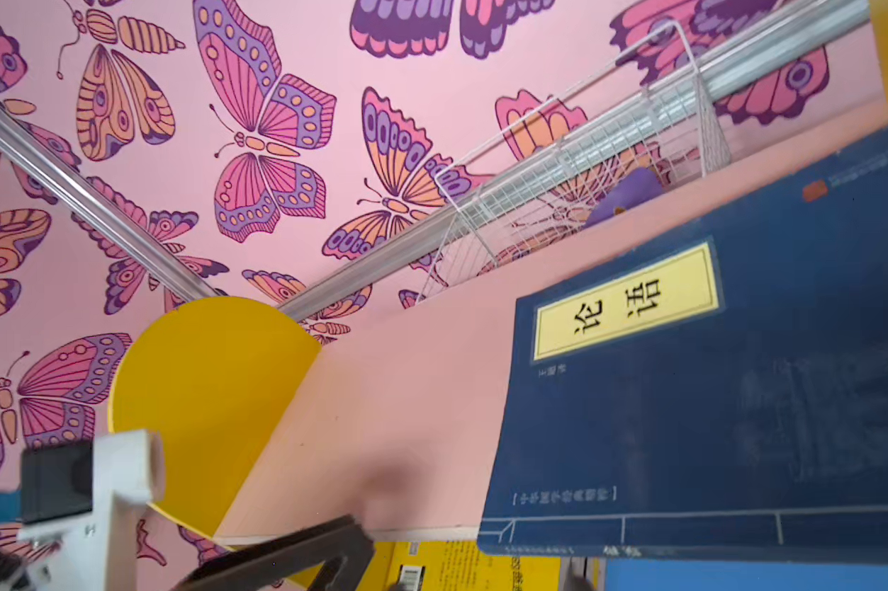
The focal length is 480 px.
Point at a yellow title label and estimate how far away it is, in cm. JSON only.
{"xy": [670, 291], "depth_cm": 20.1}
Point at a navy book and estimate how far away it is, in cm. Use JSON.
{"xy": [792, 386], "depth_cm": 14.8}
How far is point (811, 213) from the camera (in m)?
0.170
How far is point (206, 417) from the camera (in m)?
0.417
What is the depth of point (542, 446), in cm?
21.0
